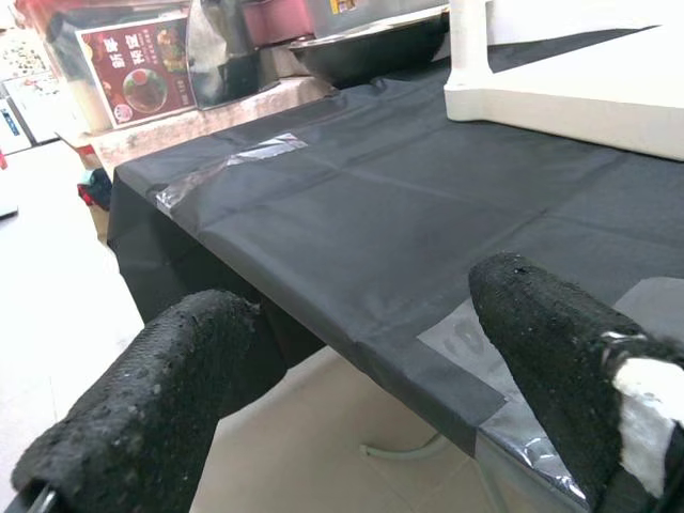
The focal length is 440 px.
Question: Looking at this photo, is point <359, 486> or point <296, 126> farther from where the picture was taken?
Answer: point <359, 486>

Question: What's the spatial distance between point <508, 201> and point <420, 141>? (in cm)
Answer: 16.8

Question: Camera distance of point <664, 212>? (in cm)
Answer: 23.9

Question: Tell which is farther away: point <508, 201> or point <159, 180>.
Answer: point <159, 180>

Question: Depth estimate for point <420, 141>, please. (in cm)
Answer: 42.8

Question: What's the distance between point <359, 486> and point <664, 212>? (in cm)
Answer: 77.0

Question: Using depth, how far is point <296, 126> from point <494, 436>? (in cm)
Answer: 51.7

